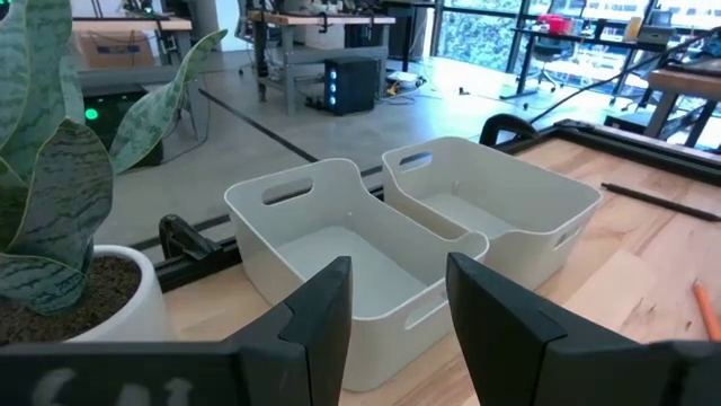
Suppose the white pot at (x=139, y=323) gets bumped leftward in the photo. Does that move it toward the centre?
Options: yes | no

no

If the image were cropped to keep only x < width / 2, would the part of the white pot at (x=139, y=323) be cut out?
Options: yes | no

no

If the orange pencil at (x=700, y=291) were pushed to the right in the image, would it end up nearer the photo's centre?
Options: yes | no

no

